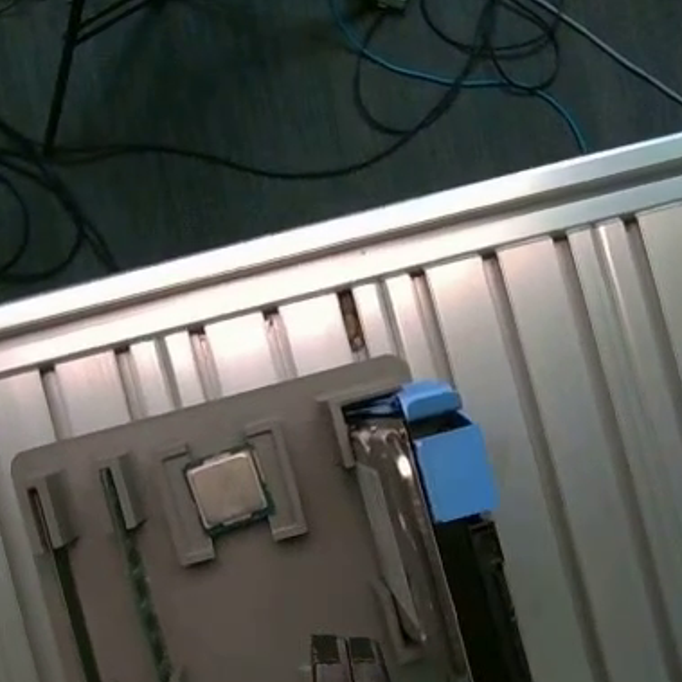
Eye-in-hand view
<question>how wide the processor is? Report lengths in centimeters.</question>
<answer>Approx. 3.4 cm.</answer>
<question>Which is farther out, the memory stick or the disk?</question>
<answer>The memory stick.</answer>
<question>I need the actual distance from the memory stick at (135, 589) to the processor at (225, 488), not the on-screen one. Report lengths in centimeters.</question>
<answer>Approx. 6.3 cm.</answer>
